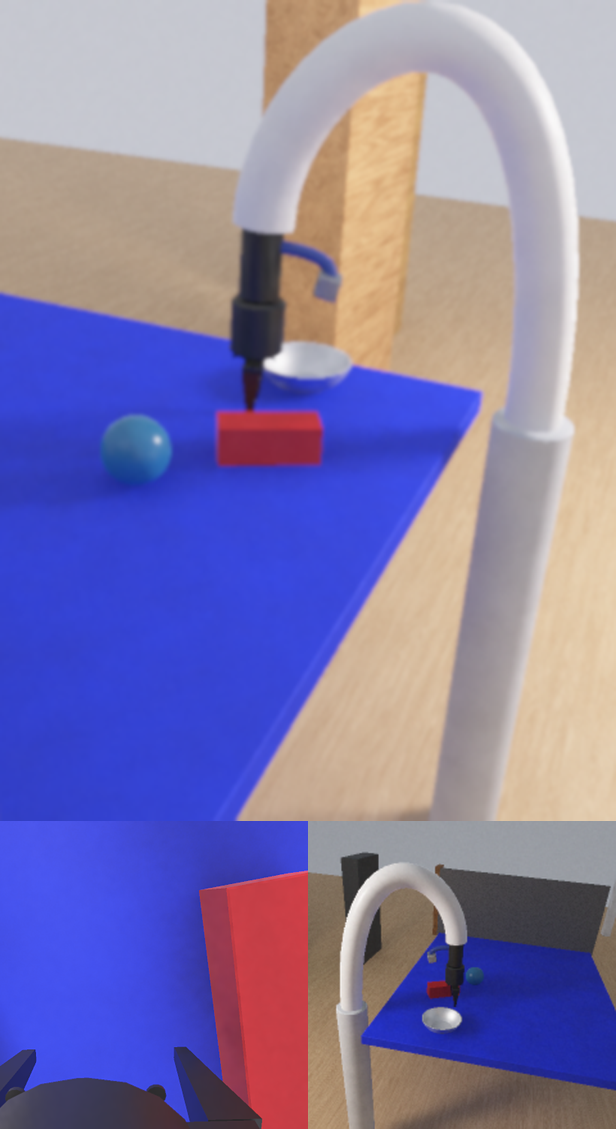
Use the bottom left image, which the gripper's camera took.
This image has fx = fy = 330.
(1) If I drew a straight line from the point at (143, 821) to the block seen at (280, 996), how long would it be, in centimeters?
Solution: About 9.3 centimeters, straight-line.
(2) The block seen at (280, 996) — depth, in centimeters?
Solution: It's about 12.3 centimeters away.
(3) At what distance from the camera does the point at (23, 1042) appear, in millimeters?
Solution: Close to 162 millimeters.
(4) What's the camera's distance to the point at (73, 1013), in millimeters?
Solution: Depth: 161 millimeters.
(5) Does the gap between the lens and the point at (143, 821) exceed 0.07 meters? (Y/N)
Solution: Y
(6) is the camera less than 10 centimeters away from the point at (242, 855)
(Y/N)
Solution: N
